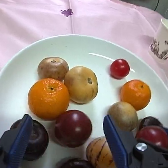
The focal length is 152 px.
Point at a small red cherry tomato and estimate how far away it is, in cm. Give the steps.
Location: (119, 68)
Opposite edges: (120, 58), (120, 79)
Size in the image = 79 − 58 = 21 px
Physical size ≈ 3.2 cm
Depth = focal length × physical size ÷ size in the image = 152 × 3.2 ÷ 21 = 23.2 cm
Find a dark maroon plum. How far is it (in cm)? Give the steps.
Location: (73, 128)
Opposite edges: (53, 128), (92, 128)
Size in the image = 92 − 53 = 39 px
Physical size ≈ 3.8 cm
Depth = focal length × physical size ÷ size in the image = 152 × 3.8 ÷ 39 = 14.8 cm
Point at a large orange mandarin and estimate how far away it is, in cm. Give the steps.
Location: (48, 99)
Opposite edges: (28, 91), (68, 106)
Size in the image = √((68 − 28)² + (106 − 91)²) = 43 px
Physical size ≈ 4.5 cm
Depth = focal length × physical size ÷ size in the image = 152 × 4.5 ÷ 43 = 15.9 cm
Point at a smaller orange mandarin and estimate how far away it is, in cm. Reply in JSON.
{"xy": [136, 95], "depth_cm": 18.5}
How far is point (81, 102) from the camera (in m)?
0.181
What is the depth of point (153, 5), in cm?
88.7
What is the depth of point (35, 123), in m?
0.146
